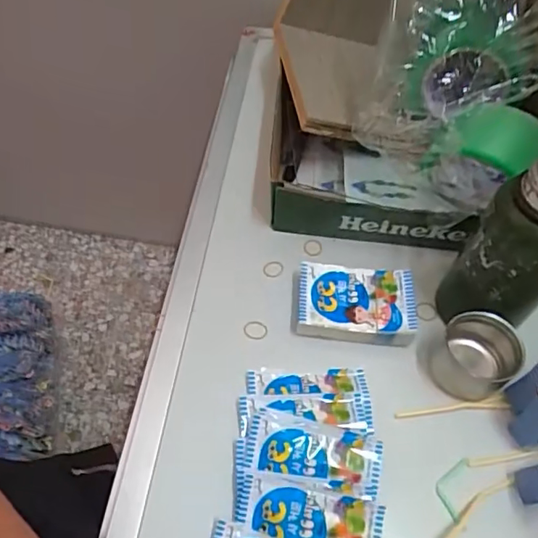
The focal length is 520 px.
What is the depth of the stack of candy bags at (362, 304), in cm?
49.1
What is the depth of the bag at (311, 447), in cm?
41.2
